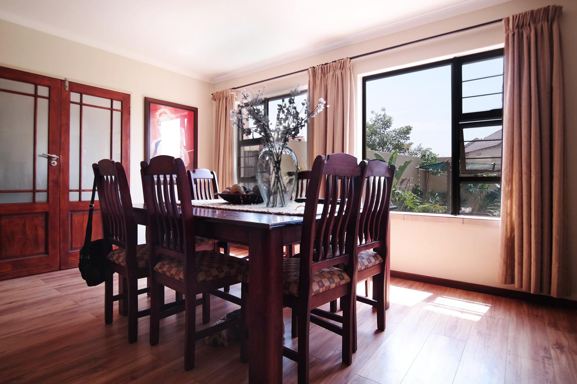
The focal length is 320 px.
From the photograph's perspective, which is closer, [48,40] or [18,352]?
[18,352]

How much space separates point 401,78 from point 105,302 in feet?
11.4

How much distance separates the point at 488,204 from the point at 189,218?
2741 millimetres

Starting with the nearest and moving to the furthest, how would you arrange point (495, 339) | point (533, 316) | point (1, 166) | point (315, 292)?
1. point (315, 292)
2. point (495, 339)
3. point (533, 316)
4. point (1, 166)

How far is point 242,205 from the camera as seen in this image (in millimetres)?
2208

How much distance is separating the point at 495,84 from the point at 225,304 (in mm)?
3064

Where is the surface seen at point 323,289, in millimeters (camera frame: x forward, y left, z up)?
(1506, -159, -453)

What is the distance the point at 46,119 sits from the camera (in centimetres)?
324

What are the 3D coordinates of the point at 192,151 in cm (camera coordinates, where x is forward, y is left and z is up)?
(473, 145, 62)

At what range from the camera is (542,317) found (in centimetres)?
238

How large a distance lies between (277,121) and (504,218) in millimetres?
2107

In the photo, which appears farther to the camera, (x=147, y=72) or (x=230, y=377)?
(x=147, y=72)

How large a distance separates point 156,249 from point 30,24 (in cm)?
301

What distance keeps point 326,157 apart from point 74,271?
3.26m

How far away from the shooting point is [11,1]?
272 cm

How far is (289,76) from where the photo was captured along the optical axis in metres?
4.17

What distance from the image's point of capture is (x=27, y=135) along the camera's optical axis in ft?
10.3

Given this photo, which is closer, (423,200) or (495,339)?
(495,339)

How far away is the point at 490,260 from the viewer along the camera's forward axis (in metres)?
2.89

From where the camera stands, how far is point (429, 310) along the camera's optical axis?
2458 mm

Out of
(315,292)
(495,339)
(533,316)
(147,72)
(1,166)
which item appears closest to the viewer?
(315,292)

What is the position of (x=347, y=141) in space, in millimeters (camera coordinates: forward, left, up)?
(3527, -643, 557)

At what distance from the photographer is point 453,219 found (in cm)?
304
